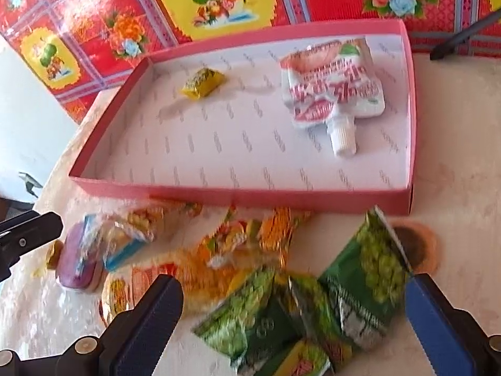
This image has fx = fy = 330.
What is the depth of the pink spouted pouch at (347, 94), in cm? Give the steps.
Real size: about 6.6 cm
Opposite edges: (291, 113), (380, 84)
Size in the image = sqrt((380 - 291)^2 + (113 - 84)^2) = 94 px
Depth = focal length * real size / size in the image = 330 * 6.6 / 94 = 23.2 cm
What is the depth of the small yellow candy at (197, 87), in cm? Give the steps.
Real size: about 4.0 cm
Opposite edges: (185, 98), (218, 70)
Size in the image = sqrt((218 - 185)^2 + (98 - 70)^2) = 43 px
Depth = focal length * real size / size in the image = 330 * 4.0 / 43 = 30.7 cm
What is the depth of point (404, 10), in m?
0.233
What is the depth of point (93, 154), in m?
0.268
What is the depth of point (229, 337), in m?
0.141
